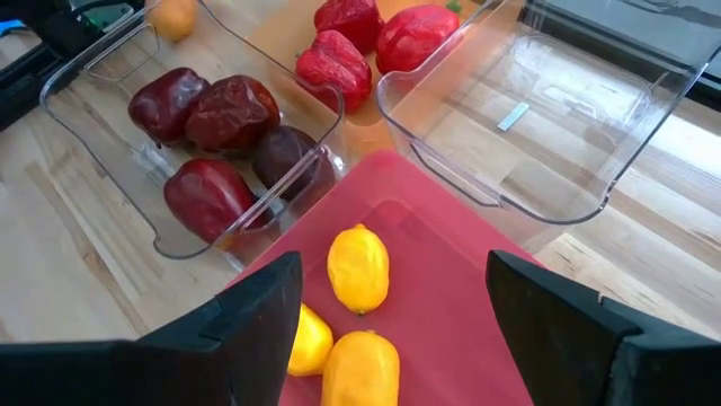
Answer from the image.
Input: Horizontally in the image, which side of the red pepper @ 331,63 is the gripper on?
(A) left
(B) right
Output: (B)
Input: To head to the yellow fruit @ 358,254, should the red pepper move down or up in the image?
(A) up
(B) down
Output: (B)
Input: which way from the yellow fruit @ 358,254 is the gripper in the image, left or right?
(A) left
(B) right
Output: (B)
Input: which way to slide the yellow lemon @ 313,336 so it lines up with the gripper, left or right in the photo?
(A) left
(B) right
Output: (B)
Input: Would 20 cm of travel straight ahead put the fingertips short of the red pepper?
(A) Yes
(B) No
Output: (A)
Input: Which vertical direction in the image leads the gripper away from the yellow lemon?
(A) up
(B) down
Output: (A)
